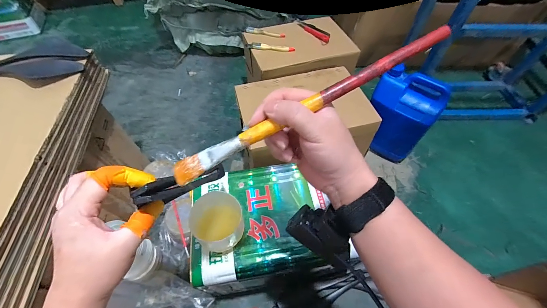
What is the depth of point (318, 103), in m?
0.215
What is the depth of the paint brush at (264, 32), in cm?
87.6
